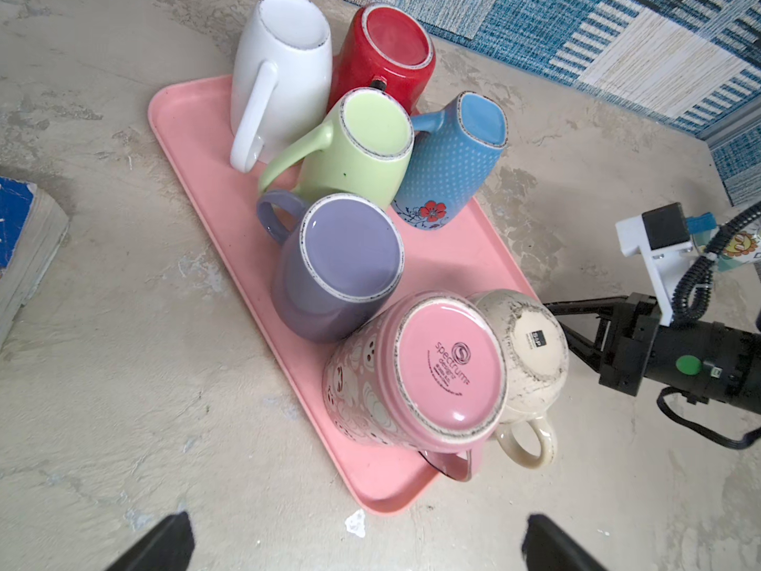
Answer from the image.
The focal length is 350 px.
If the blue mug at 460,143 were moved to exactly where the pink mug at 414,380 is, would it look bigger in the photo?
Yes
When the gripper slides sideways to push the blue mug at 460,143, which side of the gripper trails, right or left, from the camera's view?
Left
